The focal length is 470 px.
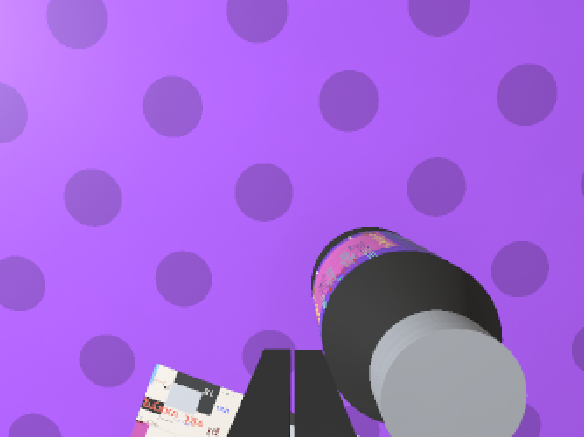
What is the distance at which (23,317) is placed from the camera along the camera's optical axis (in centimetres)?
19.8

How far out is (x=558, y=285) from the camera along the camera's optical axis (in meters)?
0.200

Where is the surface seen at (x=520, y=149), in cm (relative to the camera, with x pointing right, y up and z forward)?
(9.2, 2.7, 19.4)

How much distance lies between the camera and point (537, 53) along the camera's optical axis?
0.626 feet

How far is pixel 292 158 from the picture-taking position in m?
0.193

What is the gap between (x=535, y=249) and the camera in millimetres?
198

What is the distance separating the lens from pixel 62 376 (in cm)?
20.1

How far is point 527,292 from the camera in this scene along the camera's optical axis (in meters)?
0.200

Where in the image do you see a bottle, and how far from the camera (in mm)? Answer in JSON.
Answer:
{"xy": [417, 346], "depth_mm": 95}

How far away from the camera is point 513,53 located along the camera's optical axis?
7.51 inches

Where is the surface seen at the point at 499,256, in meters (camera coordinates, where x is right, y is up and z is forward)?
(0.086, -0.016, 0.198)
